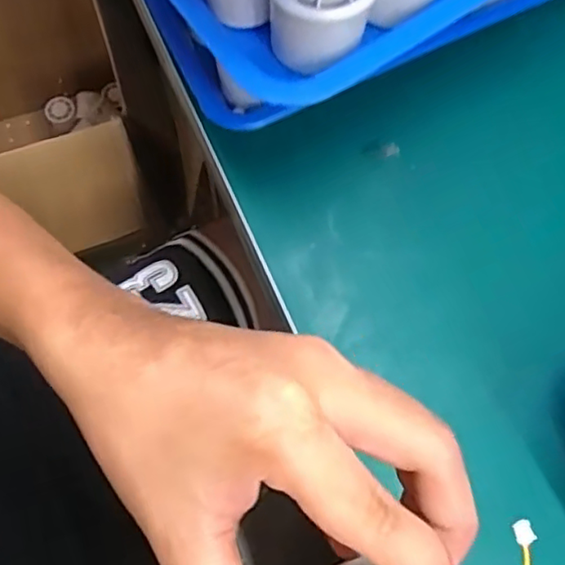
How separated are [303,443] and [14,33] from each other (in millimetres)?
1066

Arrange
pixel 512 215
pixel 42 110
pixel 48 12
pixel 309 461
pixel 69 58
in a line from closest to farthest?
pixel 309 461 → pixel 512 215 → pixel 48 12 → pixel 69 58 → pixel 42 110

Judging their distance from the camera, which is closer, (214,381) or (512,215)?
(214,381)

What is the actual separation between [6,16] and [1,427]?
2.693 ft

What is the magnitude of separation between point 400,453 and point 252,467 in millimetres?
48

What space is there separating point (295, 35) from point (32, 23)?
865 millimetres

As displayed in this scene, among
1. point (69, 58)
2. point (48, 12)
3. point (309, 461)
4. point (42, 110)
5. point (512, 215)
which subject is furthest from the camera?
point (42, 110)

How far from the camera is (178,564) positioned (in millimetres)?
198

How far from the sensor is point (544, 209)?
1.211 feet

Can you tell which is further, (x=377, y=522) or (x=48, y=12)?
(x=48, y=12)

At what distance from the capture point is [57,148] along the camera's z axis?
741 mm

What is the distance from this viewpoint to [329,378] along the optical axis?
198mm

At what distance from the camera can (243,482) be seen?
0.188 metres

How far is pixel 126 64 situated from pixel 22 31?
20.1cm

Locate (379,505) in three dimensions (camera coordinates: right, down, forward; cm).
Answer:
(2.7, 6.4, 18.9)

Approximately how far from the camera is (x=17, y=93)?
113.1 centimetres

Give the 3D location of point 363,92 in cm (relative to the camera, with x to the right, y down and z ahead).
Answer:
(5.2, -12.2, 37.6)

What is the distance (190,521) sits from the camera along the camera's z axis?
0.648 feet

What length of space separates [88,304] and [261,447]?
0.088m

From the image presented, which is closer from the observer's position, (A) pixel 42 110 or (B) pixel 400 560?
(B) pixel 400 560

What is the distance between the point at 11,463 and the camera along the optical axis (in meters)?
0.388

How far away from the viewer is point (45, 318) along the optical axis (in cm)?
22.3

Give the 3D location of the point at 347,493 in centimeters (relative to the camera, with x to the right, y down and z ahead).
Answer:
(1.8, 5.9, 18.4)
